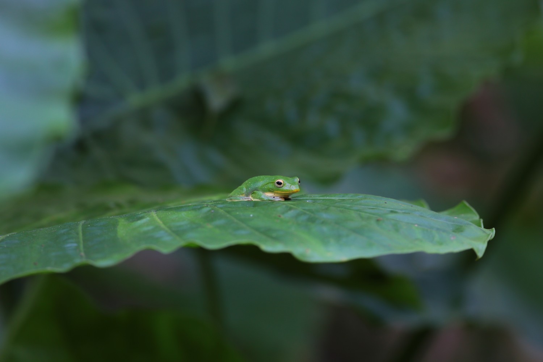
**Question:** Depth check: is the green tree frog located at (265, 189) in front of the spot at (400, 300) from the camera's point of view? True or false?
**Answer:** True

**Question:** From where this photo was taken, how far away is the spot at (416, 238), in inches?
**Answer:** 10 inches

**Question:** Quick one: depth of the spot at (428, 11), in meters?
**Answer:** 0.45 meters

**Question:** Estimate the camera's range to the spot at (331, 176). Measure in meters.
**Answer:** 0.41 meters

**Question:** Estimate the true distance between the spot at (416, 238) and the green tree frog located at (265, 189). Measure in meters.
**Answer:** 0.13 meters

